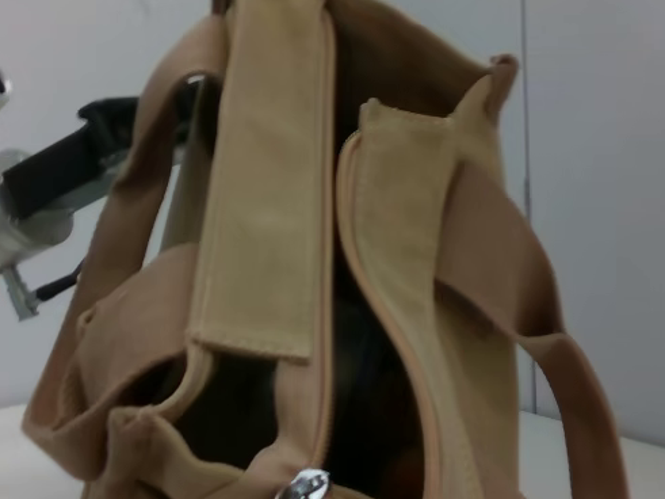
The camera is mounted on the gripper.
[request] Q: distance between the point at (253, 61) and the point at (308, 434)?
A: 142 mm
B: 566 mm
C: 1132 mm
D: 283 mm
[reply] A
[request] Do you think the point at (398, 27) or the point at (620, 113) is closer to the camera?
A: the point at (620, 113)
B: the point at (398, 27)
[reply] B
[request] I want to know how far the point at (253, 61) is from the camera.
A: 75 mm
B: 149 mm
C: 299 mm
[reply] C
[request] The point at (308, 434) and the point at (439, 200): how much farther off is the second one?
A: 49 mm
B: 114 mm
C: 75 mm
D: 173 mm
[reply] C
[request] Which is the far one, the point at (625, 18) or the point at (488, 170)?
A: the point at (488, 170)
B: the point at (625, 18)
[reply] B
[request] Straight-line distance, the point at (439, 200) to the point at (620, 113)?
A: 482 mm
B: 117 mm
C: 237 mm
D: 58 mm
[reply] A
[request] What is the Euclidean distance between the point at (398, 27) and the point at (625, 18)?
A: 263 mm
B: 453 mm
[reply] B
